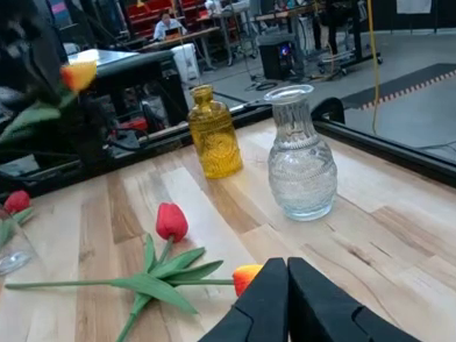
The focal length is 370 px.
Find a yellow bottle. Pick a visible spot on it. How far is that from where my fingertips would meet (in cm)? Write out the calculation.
Where the fingertips would meet: at (287, 275), depth ~ 10.9 cm
Yellow bottle: at (211, 120), depth ~ 52.6 cm
Forward = object depth - fingertip depth = 52.6 - 10.9 = 41.7 cm
Right of the fingertips ~ -6.7 cm
Down from the fingertips ~ -14.7 cm
Distance = sqrt(forward**2 + right**2 + down**2) = sqrt(41.7**2 + (-6.7)**2 + (-14.7)**2) = 44.7 cm
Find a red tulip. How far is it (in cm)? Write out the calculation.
Location: (171, 226)
Edge pixels: (170, 236), (174, 203)
Span in pixels = sqrt((174 - 170)**2 + (236 - 203)**2) = 33 px
Actual span ~ 3.8 cm
Depth = focal length * actual span / span in pixels = 370 * 3.8 / 33 = 42.6 cm
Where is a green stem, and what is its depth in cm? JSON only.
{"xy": [73, 283], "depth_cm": 39.1}
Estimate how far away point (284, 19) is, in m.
4.706
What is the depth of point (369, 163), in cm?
49.9
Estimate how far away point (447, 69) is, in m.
4.138
